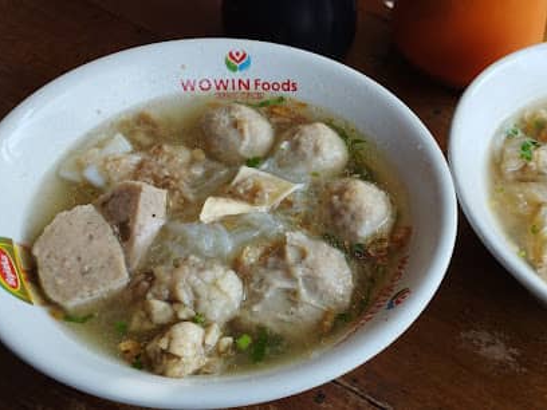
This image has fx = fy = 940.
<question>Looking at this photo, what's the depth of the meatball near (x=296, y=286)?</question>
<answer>36.6 cm from the camera.</answer>
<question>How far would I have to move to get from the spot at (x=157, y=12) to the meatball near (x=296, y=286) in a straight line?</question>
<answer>It comes to 22.1 cm.</answer>
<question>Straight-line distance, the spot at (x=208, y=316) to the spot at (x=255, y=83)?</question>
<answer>~12.1 cm</answer>
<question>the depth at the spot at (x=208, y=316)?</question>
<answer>Roughly 35.5 cm.</answer>
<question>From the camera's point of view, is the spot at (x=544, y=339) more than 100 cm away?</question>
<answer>No.</answer>
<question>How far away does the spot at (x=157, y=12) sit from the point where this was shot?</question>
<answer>It's 51.5 cm away.</answer>
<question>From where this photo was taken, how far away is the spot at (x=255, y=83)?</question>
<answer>It's 42.6 cm away.</answer>
